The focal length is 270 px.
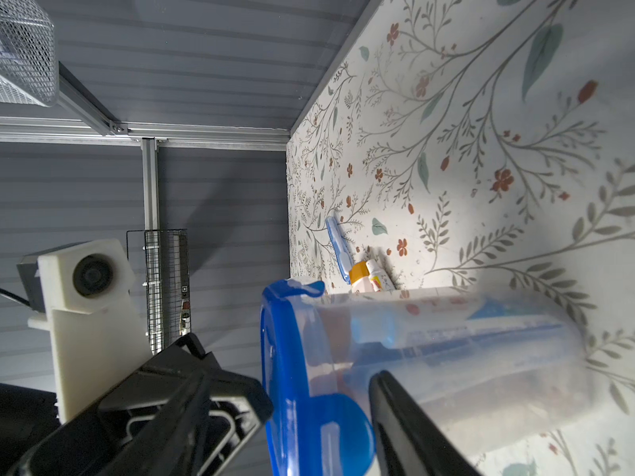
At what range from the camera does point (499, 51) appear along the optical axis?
17.1 cm

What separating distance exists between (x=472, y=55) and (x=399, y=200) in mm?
117

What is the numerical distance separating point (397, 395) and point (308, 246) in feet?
1.626

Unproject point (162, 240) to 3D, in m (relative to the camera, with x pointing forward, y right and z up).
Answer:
(0.672, -0.413, -0.005)

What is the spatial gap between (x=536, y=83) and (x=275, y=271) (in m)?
0.712

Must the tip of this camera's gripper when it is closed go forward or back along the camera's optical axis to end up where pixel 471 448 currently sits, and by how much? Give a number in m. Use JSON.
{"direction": "forward", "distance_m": 0.030}

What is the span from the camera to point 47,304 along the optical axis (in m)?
0.112

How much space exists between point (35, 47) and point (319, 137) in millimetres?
373

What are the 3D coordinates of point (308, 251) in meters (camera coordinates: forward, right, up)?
(0.578, -0.022, -0.027)

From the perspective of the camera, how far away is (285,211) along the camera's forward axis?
80.5 cm

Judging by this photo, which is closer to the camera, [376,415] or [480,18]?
[376,415]

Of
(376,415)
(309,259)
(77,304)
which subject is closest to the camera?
(376,415)

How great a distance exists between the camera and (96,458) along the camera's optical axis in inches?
4.14

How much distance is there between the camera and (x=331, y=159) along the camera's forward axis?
42.7 centimetres

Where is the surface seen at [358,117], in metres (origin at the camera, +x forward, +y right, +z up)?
(0.341, 0.049, 0.143)

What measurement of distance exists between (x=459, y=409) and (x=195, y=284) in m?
0.738

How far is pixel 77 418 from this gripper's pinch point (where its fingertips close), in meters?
0.099

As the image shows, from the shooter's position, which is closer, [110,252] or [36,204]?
[110,252]

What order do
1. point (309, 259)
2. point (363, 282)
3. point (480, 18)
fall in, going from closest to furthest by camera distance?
1. point (480, 18)
2. point (363, 282)
3. point (309, 259)

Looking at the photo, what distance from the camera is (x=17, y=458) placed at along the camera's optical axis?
0.130 m

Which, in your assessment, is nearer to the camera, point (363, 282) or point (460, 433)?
point (460, 433)

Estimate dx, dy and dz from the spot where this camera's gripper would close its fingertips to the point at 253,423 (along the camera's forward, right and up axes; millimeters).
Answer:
(10, -17, -20)

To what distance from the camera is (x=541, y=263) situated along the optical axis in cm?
15.7

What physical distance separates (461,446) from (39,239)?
3.008ft

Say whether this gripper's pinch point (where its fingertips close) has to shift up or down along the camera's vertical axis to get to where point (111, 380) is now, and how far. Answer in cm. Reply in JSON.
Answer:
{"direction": "down", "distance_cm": 2.2}

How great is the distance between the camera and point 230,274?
75.9cm

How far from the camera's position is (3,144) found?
1.929 ft
